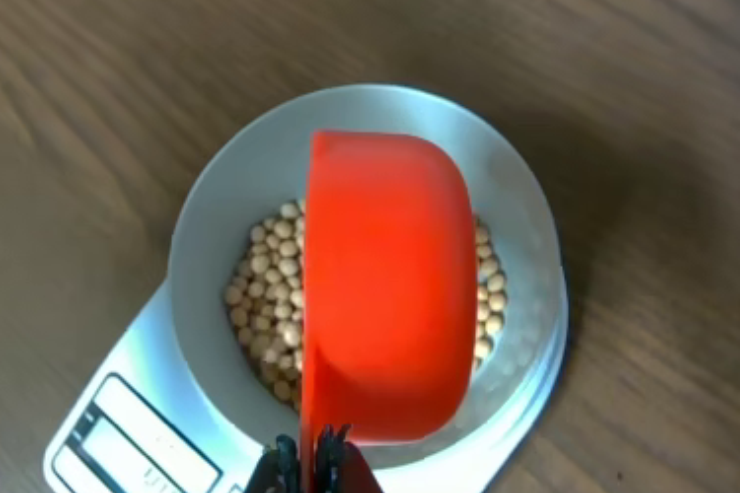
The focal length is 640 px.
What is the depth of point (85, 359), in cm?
30.8
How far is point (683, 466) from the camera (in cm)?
23.1
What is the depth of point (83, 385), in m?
0.30
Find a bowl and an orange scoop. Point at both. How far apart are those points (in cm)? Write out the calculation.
Bowl: pixel (251, 178), depth: about 22.5 cm
Orange scoop: pixel (387, 257), depth: about 10.0 cm
Gap across the image: about 4.2 cm
Depth gap = 22.5 - 10.0 = 12.5 cm
Total distance = sqrt(gap across the image^2 + depth gap^2) = sqrt(4.2^2 + 12.5^2) = 13.2 cm
